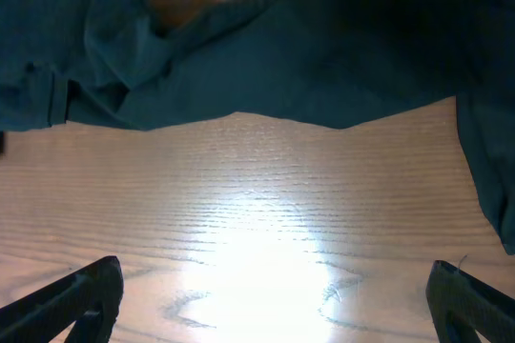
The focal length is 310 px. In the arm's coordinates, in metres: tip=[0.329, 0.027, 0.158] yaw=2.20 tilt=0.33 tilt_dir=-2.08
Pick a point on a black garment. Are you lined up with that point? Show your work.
Black garment: pixel (333, 63)
Going straight down, the gripper lands at: (304, 186)
Offset right in the picture: about 0.021 m
Offset up in the picture: about 0.095 m
Picture right, in the arm's axes = (cos(yaw), sin(yaw)) = (cos(2.20), sin(2.20)) = (-0.589, 0.808)
Picture up, in the arm's axes = (-sin(yaw), cos(yaw)) = (-0.808, -0.589)
Move = offset right * picture right + offset up * picture up = 0.021 * (-0.589, 0.808) + 0.095 * (-0.808, -0.589) = (-0.089, -0.039) m
Goal = tip + move = (0.329, 0.027) + (-0.089, -0.039) = (0.240, -0.012) m
Distance to move = sqrt((-0.089)^2 + (-0.039)^2) = 0.097 m
Lined up (within 0.02 m)? 0.097 >= 0.02, so no
